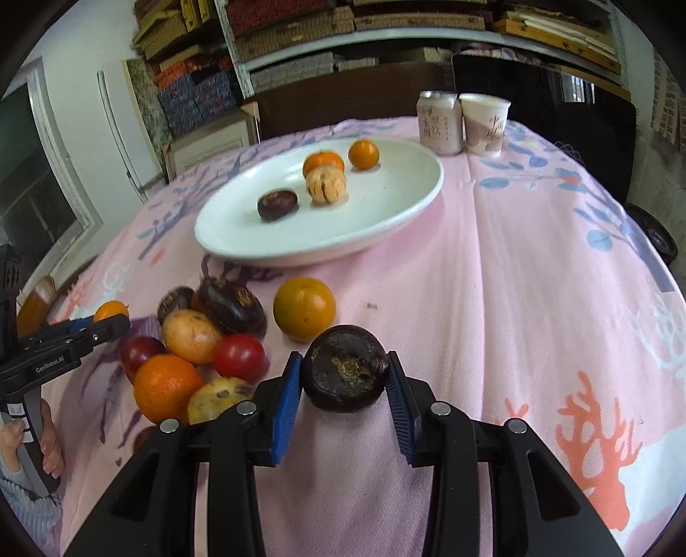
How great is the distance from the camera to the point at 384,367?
0.351ft

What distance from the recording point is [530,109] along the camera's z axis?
649 millimetres

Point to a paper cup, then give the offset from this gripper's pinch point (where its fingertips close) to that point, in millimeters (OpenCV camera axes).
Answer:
(484, 125), offset (183, -257, 131)

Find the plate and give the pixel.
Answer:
(386, 214)

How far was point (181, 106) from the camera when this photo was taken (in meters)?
1.02

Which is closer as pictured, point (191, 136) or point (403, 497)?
point (403, 497)

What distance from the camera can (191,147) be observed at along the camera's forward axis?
1077 millimetres

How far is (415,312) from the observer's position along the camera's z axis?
0.519ft

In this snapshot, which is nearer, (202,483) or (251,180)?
(202,483)

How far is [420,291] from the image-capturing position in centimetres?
16.8

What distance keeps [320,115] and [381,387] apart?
1.19m

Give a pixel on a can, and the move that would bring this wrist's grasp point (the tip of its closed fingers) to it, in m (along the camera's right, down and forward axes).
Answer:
[439,121], offset (0.125, -0.265, 0.154)

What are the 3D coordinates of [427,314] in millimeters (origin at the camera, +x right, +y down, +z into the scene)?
(50, 14, 155)

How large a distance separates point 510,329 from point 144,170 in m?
1.70

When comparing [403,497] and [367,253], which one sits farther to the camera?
[367,253]

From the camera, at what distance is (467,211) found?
0.711 ft

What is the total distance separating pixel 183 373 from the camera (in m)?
0.12

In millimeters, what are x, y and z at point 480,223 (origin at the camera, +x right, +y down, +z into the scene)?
(117, -59, 201)

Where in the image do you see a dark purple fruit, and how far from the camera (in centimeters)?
(344, 369), 10.6 centimeters

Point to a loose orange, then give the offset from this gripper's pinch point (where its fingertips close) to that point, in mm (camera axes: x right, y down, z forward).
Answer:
[305,308], offset (-23, -28, 14)

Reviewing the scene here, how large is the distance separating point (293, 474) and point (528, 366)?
13.4 cm

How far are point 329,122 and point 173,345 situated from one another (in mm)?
1147
